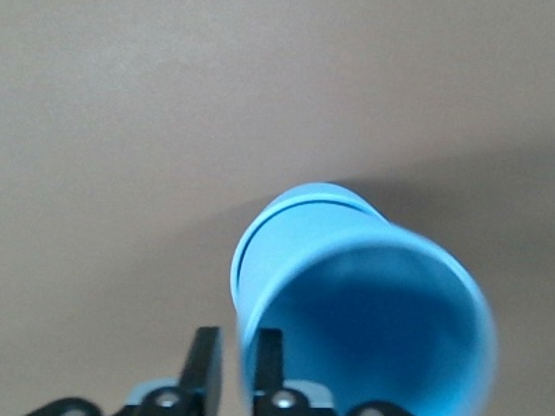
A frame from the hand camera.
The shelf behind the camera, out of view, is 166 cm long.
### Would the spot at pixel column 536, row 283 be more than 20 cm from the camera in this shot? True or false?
true

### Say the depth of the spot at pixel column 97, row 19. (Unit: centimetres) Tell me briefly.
Looks like 32 cm.

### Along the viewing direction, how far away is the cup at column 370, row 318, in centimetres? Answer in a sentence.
Its depth is about 23 cm.

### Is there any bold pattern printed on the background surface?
No, the background surface is plain, with only soft shading and shadow.

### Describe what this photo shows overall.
A blue, round cup-like object is next to the black gripper fingers at the bottom of the photo, with its open end facing the camera. Another rounded blue rim shows at its far end. Behind it is a plain greyish-beige surface with a soft shadow.

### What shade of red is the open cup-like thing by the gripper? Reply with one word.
Blue

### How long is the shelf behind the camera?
The shelf is 166 cm long.

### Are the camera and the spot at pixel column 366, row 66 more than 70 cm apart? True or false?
false

